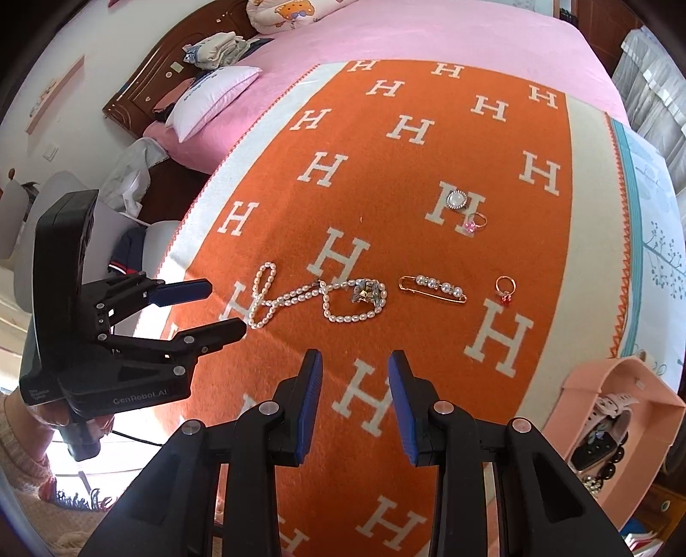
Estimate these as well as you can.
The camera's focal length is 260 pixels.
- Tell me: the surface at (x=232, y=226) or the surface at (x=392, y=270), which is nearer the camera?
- The surface at (x=392, y=270)
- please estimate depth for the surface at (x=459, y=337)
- 0.183 m
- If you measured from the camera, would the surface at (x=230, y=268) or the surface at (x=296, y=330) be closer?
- The surface at (x=296, y=330)
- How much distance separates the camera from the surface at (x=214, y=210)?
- 0.310 m
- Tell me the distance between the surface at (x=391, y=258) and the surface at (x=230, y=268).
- 0.176 m
